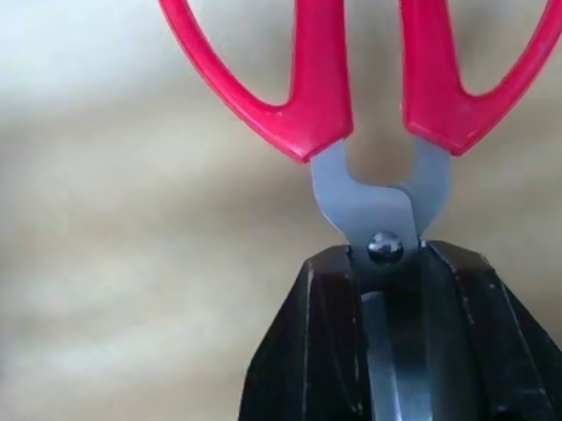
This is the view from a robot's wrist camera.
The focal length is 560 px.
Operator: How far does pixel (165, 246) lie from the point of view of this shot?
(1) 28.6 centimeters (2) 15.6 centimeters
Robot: 2
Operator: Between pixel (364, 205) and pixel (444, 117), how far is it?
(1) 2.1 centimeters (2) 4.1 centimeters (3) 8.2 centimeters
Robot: 1
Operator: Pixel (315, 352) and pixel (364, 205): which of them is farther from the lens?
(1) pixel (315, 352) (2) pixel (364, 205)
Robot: 2
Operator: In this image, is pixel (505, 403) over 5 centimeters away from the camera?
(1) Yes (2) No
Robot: 1
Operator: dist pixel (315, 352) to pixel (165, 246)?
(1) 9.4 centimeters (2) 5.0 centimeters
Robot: 1
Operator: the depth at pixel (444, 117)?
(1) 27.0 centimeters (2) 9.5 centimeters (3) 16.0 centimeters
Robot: 2
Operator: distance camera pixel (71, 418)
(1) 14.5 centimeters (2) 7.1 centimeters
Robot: 1
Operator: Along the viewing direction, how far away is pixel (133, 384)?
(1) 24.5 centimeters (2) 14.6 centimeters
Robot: 2
